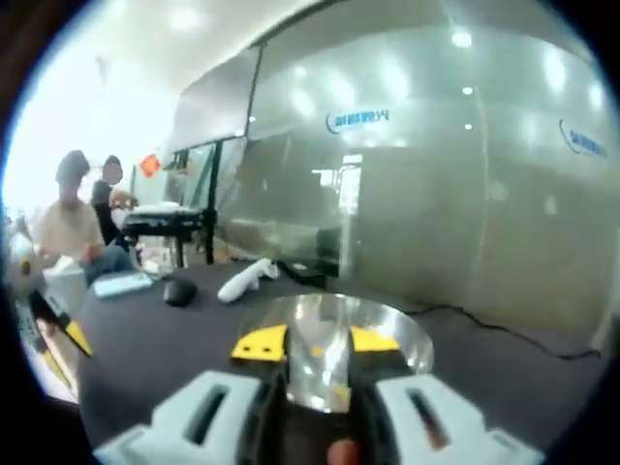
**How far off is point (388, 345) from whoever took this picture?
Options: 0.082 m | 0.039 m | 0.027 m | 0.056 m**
0.082 m

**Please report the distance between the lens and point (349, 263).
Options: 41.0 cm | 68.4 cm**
68.4 cm

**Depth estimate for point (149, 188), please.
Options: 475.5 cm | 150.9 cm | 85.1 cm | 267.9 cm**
267.9 cm

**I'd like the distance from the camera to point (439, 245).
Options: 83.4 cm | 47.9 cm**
47.9 cm

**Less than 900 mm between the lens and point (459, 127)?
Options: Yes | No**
Yes

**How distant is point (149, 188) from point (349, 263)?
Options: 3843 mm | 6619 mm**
3843 mm

